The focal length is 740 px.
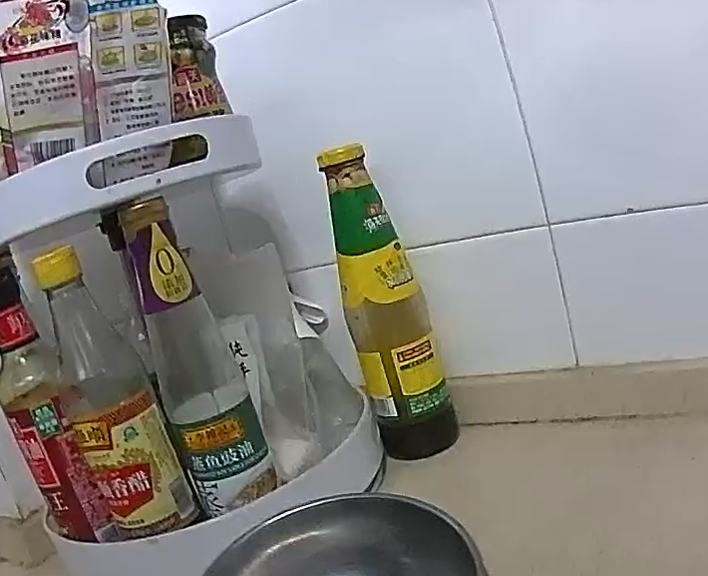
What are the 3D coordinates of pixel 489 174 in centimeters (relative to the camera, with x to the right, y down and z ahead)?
(11.2, -9.7, 61.3)

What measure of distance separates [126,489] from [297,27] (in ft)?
1.416

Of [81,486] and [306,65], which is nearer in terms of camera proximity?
[81,486]

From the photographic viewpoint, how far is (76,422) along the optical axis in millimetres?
479

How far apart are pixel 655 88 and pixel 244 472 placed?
422mm

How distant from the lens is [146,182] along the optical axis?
0.478 metres

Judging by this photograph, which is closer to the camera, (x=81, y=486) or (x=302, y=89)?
(x=81, y=486)

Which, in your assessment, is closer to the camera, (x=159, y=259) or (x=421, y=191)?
(x=159, y=259)

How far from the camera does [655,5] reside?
506 millimetres

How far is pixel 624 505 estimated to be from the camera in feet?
1.520

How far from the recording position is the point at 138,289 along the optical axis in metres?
0.499

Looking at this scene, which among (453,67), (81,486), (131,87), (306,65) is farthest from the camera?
(306,65)

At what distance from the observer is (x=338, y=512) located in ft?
0.937

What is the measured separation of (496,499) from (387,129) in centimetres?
32.9

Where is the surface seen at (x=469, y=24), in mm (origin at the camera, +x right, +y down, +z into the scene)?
(93, -221, 584)

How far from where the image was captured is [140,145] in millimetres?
476

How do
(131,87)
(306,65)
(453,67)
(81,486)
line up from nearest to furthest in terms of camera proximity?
(131,87) → (81,486) → (453,67) → (306,65)

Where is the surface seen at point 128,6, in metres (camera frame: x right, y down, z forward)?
(-0.143, -0.186, 0.441)

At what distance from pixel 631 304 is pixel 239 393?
32.3 cm

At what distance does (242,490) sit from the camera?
0.512 metres

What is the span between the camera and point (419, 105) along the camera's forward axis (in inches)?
24.67

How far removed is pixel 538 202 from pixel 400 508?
0.383 meters

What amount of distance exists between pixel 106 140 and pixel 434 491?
0.357m
